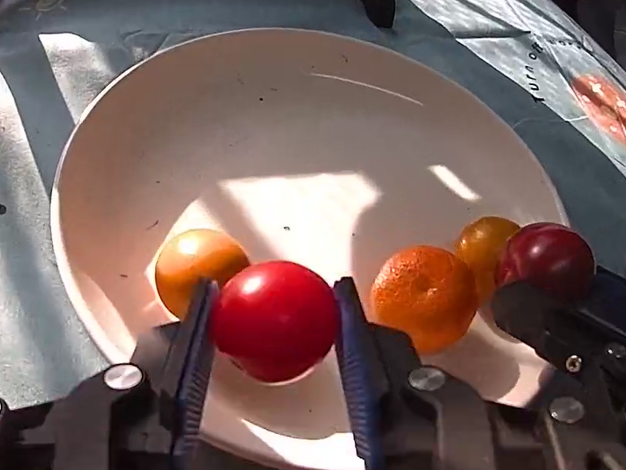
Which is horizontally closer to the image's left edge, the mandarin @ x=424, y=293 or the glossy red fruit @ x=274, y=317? The glossy red fruit.
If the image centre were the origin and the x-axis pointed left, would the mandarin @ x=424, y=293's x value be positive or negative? Negative.
